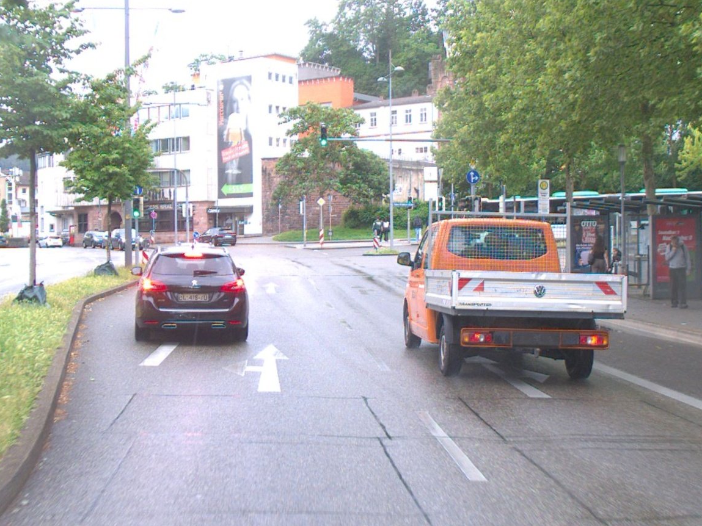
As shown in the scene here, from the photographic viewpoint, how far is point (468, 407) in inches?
393

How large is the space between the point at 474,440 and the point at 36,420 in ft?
11.6

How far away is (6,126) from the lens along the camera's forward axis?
1844 cm

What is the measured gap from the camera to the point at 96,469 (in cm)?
679

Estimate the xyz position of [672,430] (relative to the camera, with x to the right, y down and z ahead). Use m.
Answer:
(2.80, 1.39, 8.71)

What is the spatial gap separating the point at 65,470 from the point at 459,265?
7.20m

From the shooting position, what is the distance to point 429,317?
1388 cm

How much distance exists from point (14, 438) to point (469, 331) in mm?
5741

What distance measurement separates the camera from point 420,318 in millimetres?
14774

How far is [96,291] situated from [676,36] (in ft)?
51.8

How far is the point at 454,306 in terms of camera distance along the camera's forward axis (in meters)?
11.2

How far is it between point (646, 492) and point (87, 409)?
5.14 metres

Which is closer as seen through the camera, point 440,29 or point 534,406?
point 534,406

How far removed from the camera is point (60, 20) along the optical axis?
1797cm

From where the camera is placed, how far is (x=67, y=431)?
8142mm

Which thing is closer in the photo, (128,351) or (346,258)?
(128,351)

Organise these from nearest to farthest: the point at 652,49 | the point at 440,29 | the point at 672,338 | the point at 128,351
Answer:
the point at 128,351
the point at 672,338
the point at 652,49
the point at 440,29

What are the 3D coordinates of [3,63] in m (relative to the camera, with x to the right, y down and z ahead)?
(-6.16, -3.37, 17.21)

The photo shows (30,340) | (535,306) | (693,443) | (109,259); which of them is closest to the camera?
(693,443)

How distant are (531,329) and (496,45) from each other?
20.1 metres

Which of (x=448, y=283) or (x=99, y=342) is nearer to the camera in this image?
(x=448, y=283)

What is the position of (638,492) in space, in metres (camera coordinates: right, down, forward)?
(1.87, 1.42, 6.53)

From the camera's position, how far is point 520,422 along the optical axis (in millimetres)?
9989
